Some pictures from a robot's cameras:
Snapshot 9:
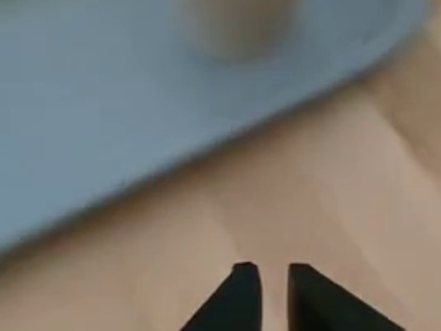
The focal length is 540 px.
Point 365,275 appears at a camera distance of 8.3 in.
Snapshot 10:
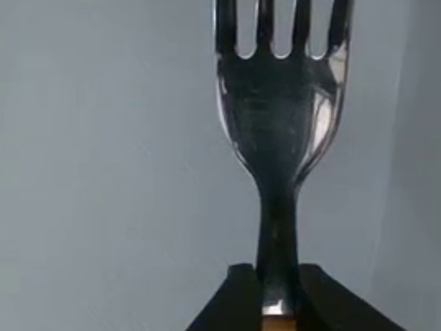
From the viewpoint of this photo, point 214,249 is 5.1 in away.
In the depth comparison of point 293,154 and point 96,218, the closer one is point 293,154.
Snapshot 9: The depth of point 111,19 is 10.4 in.
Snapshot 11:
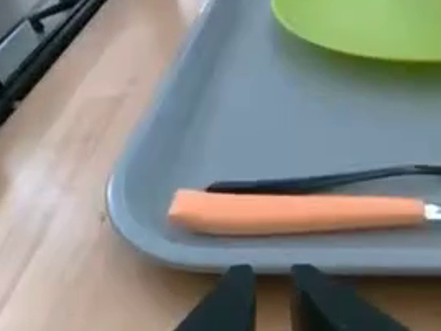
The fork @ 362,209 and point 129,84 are 8.9 in apart.
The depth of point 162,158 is 11.1 in.
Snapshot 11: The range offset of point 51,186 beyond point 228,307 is 8.9 in.
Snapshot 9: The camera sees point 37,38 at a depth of 10.5 in.
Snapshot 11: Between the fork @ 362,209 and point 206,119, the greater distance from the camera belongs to point 206,119.
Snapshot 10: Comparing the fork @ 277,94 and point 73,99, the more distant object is point 73,99.
